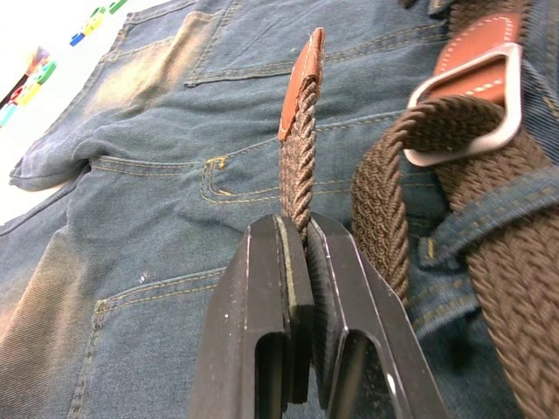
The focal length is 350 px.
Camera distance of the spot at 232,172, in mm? That's 207 millimeters.
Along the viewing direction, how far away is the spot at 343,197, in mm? Somewhere near 159 millimeters.
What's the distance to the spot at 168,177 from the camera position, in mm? It's about 240 millimeters away.
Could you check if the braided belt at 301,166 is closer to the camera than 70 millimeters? no
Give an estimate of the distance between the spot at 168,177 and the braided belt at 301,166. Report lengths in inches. About 6.6 inches.
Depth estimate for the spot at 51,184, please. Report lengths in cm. It's about 34.3 centimeters away.
